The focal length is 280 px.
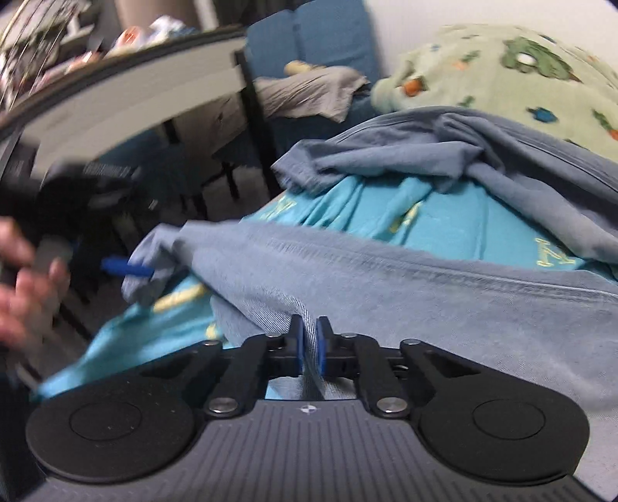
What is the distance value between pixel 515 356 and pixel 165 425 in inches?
6.16

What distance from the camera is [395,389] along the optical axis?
62 mm

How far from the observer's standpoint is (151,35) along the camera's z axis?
55.5cm

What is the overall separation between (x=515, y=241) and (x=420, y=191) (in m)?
0.127

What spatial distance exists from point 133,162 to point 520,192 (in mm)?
1327

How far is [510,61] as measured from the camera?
0.398 metres

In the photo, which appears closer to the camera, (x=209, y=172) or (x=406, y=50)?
(x=406, y=50)

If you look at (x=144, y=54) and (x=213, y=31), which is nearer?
(x=144, y=54)

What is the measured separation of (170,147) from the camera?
1.115 m

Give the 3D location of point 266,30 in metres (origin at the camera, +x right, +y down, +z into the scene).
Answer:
(-0.210, -1.080, 1.093)

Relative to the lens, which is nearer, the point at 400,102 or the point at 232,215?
the point at 400,102

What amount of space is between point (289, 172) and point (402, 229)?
18.0 centimetres

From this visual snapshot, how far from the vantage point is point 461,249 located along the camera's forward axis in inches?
9.63

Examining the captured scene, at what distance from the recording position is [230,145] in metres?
1.126

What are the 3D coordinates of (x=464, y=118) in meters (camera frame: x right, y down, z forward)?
(0.209, -0.178, 0.316)

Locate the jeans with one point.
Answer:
(425, 293)

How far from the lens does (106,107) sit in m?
0.444

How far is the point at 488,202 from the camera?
0.942 feet
